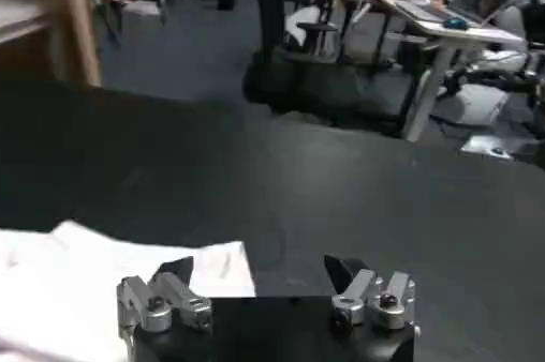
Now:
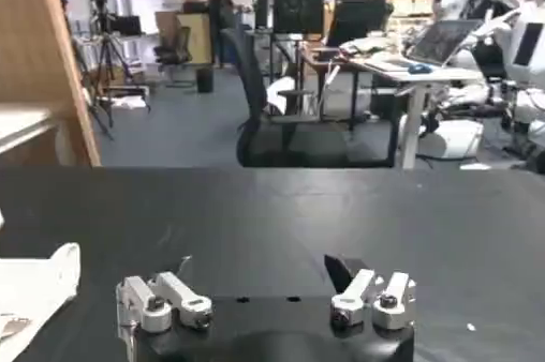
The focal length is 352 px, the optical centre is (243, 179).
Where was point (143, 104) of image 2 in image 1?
[157, 12]
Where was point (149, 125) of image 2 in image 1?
[160, 38]
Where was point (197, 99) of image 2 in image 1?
[216, 15]
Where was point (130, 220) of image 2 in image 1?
[101, 152]
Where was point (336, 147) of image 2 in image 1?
[348, 96]
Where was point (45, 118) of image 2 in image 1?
[37, 16]
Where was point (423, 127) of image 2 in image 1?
[443, 88]
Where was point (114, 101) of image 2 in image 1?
[126, 3]
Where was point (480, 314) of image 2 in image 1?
[436, 319]
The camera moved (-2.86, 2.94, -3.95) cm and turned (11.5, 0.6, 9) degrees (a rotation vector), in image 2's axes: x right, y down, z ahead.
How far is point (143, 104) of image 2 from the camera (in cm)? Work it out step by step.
Same point in image 1: (157, 12)
Lens distortion: small
Without the rotation = (157, 12) rotated by (-11.5, -0.6, -9) degrees = (141, 106)
Shift in x = 141 − 143 = -2 px, too small to triangulate
Depth ≈ 460.4 cm
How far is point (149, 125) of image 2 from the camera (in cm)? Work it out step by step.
Same point in image 1: (160, 38)
Lens distortion: small
Without the rotation = (160, 38) rotated by (-11.5, -0.6, -9) degrees = (146, 128)
Shift in x = 146 − 149 = -3 px, too small to triangulate
Depth ≈ 384.2 cm
